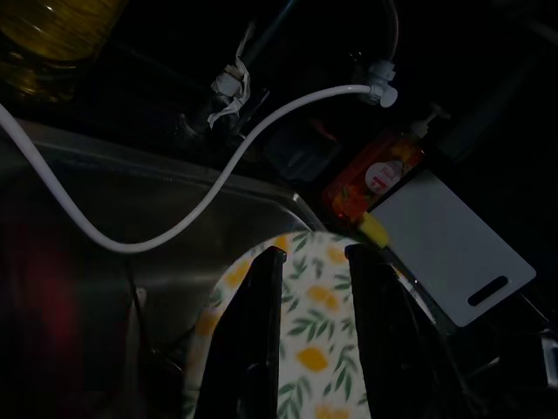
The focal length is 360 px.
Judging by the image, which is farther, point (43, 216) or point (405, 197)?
point (405, 197)

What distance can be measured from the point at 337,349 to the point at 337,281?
1.64 inches

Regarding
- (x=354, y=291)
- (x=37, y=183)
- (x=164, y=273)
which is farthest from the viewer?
(x=164, y=273)

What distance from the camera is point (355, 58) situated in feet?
1.68

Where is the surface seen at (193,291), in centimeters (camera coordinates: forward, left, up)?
(57.0, 14.3, -13.5)

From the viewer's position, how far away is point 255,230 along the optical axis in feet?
2.05

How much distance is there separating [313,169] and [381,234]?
193 mm

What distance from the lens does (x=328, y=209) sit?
0.68m

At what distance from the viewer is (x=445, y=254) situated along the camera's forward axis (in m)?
0.74

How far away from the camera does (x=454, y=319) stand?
28.33 inches

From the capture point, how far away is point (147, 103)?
1.424 feet

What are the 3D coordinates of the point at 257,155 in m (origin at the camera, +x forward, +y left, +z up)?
(0.597, 0.041, 0.087)

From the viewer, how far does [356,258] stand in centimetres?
9.6

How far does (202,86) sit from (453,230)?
584 millimetres

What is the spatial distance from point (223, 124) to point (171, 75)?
90mm

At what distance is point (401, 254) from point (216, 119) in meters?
0.52

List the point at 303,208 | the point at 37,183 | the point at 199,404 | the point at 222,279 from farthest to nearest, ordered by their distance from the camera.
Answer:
1. the point at 303,208
2. the point at 37,183
3. the point at 222,279
4. the point at 199,404

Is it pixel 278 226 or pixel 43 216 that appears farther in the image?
pixel 278 226

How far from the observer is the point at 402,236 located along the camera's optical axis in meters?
0.78

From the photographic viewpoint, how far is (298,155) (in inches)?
24.41

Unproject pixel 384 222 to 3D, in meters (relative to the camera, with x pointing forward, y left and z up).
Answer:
(0.797, -0.230, -0.032)

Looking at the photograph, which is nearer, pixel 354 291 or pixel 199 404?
pixel 199 404

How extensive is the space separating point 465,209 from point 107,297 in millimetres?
687
